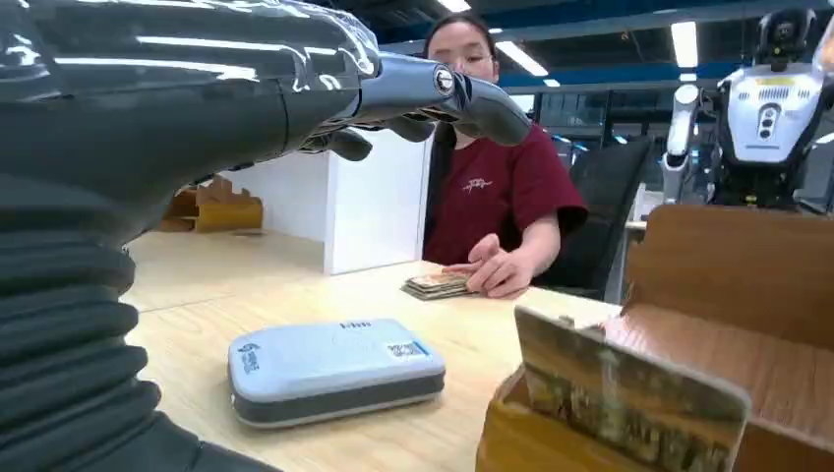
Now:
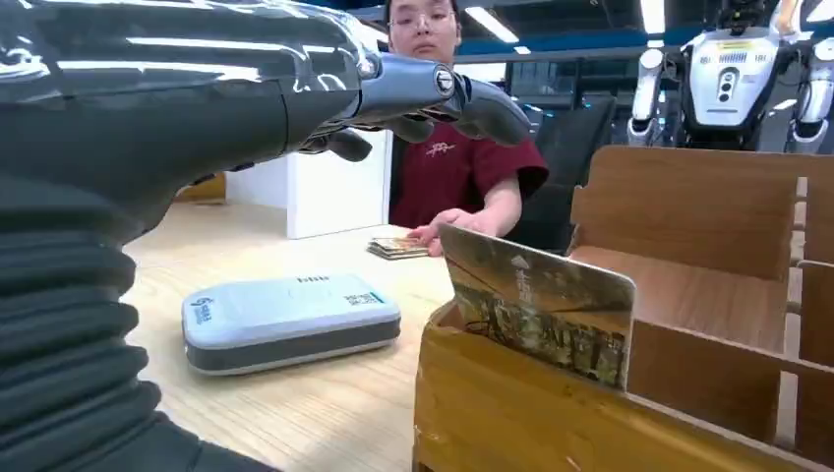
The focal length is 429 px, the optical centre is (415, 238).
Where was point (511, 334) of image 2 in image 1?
[587, 422]
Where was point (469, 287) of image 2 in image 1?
[543, 371]
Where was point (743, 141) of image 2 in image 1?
[785, 178]
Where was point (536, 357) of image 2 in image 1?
[614, 449]
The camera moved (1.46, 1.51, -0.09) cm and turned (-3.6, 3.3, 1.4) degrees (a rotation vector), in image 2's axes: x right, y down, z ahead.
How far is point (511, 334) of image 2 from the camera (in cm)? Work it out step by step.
Match in image 1: (587, 422)
Lens distortion: small
With the camera's turn undone = (587, 422) rotated by (3.6, -3.3, -1.4) degrees = (559, 384)
Parallax in y = 384 - 334 = 50 px
Pixels from centre = 384 - 238 = 146 px
Depth = (focal length · move down - pixels from centre · move ahead) / parallax = (429 · 1.51 - 146 · (-0.09)) / 50 = (647.79 - (-13.14)) / 50 = 660.93 / 50 = 13.2 cm
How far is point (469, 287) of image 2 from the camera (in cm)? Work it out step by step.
Match in image 1: (543, 371)
Lens distortion: small
With the camera's turn undone = (543, 371) rotated by (3.6, -3.3, -1.4) degrees = (517, 337)
Parallax in y = 337 - 287 = 50 px
Pixels from centre = 337 - 238 = 99 px
Depth = (focal length · move down - pixels from centre · move ahead) / parallax = (429 · 1.51 - 99 · (-0.09)) / 50 = (647.79 - (-8.91)) / 50 = 656.7 / 50 = 13.1 cm
